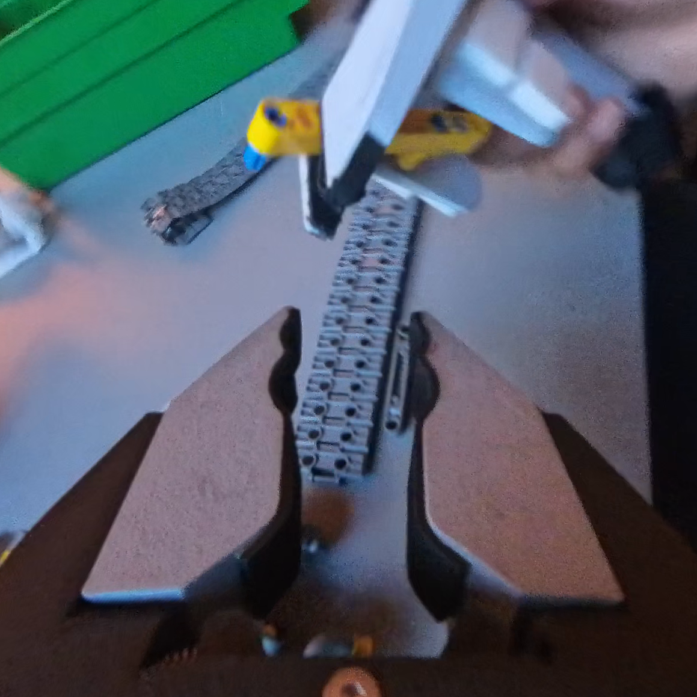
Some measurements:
- Going by depth from the camera, is the grey track strip @ [364, 345] the nearer one relative to the counter @ [154, 345]? Answer yes or no.
- Yes
- Going by depth from the camera, is pixel [411, 35] the nearer one relative to pixel [660, 74]? Answer yes or no.
- Yes
- Going by depth from the camera, is pixel [153, 558] the nearer one relative to pixel [575, 373]? Answer yes or no.
- Yes
- Going by depth from the camera, is pixel [339, 421] the nearer one relative to pixel [530, 16]? Answer yes or no.
- No
- Estimate the distance from the camera to pixel [509, 48].
- 12.2 cm
- What's the length of the vector from the grey track strip @ [364, 345] to the counter @ [154, 345]?
- 14.2 cm
